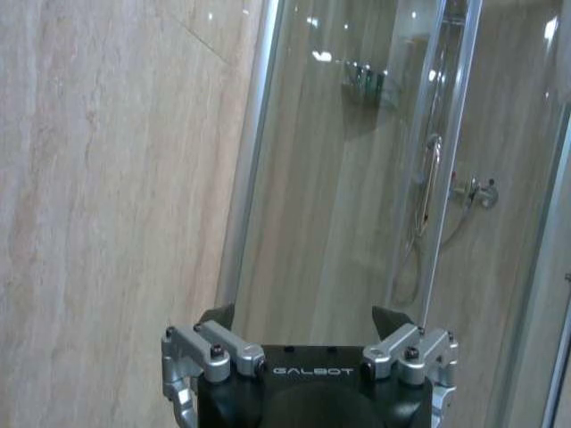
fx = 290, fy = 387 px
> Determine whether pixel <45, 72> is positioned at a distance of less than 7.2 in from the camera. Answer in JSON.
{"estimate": false}
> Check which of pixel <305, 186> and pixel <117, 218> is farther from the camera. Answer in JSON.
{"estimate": "pixel <305, 186>"}
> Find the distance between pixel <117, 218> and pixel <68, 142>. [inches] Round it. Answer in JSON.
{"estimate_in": 4}
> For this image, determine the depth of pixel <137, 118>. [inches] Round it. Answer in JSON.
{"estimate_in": 19}
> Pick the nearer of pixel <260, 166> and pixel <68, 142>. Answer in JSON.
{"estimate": "pixel <68, 142>"}
